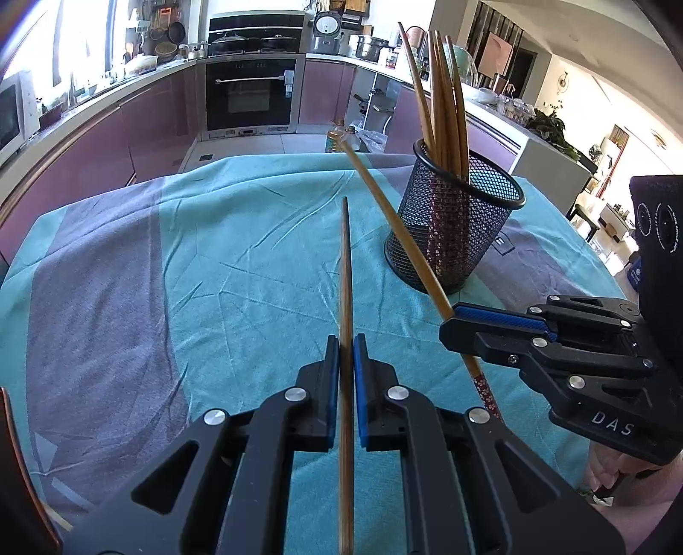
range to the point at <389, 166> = 0.33 meters
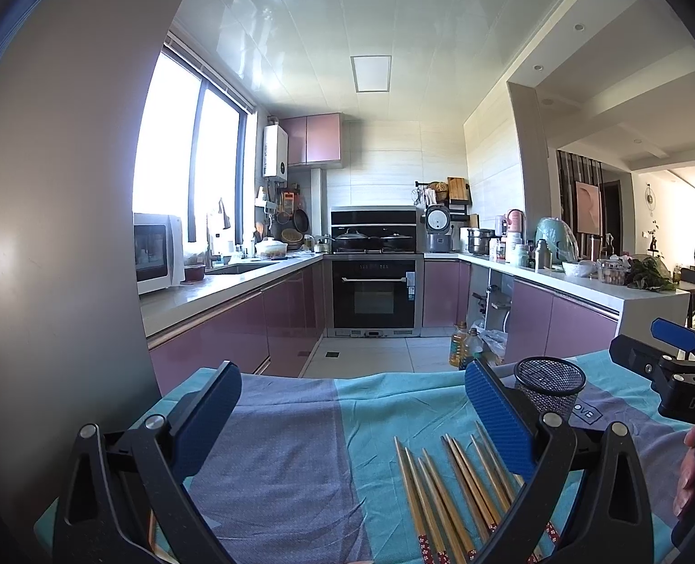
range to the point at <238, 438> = 0.27 meters
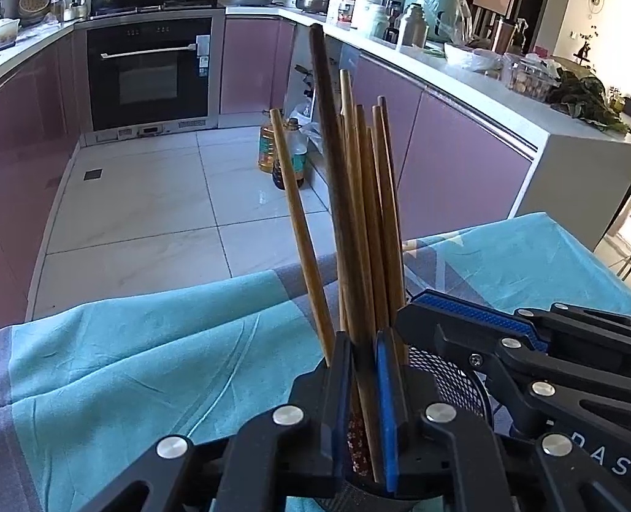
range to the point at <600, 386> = 0.08 meters
